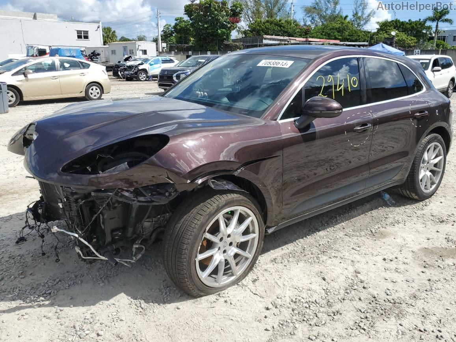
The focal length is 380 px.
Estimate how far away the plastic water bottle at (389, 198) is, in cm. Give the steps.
Opposite edges: (381, 192), (394, 205)
Actual size ~ 23.3 cm
Size in pixels = sqrt((394 - 381)**2 + (205 - 192)**2) = 18 px
Distance from the camera = focal length * actual size / size in pixels = 380 * 23.3 / 18 = 491.9 cm
